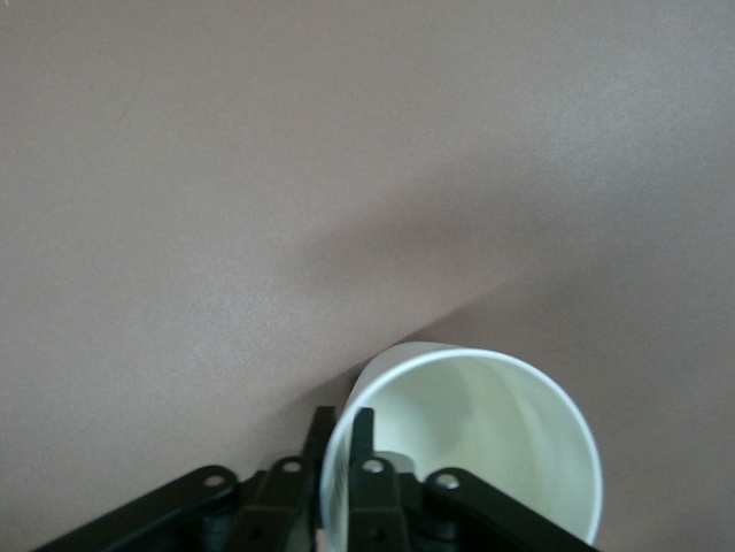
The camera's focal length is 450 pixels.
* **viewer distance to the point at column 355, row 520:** 3.6 inches
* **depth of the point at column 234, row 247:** 7.9 inches
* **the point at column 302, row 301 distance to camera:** 7.9 inches
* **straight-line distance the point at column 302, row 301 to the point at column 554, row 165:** 5.1 inches
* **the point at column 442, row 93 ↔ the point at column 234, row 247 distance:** 4.6 inches
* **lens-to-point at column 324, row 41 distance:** 7.9 inches
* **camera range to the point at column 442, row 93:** 7.9 inches
